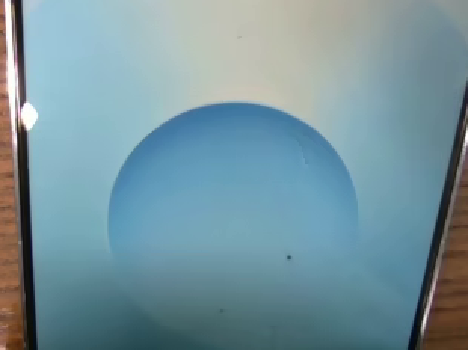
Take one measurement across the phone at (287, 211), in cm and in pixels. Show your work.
Physical size ≈ 7.4 cm
Edges: (18, 211), (449, 211)
Size in pixels = 449 - 18 = 431 px
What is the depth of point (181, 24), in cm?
7.3
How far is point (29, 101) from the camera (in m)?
0.075
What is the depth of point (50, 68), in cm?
7.4
